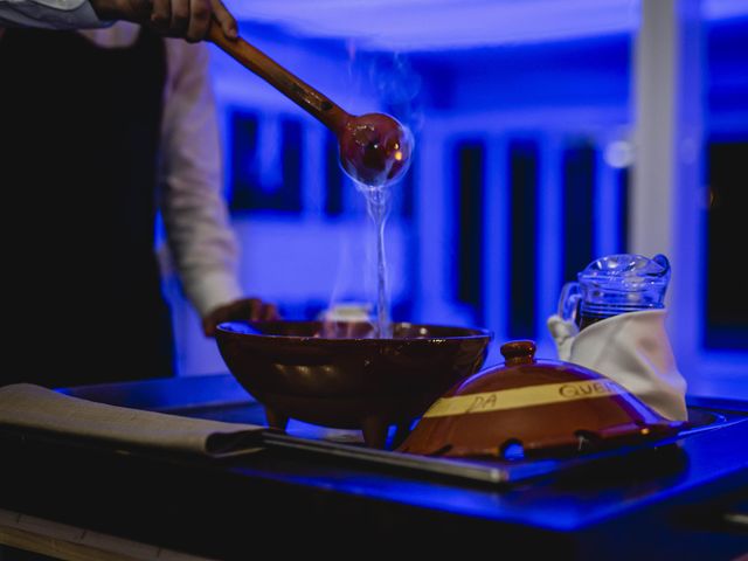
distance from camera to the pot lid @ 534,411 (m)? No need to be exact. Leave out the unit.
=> 1.3
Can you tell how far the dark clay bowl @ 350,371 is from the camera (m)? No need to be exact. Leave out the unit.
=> 1.5
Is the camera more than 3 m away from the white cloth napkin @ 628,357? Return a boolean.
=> False
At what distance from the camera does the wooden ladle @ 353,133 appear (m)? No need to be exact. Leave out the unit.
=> 1.6
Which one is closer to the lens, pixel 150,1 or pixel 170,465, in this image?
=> pixel 170,465
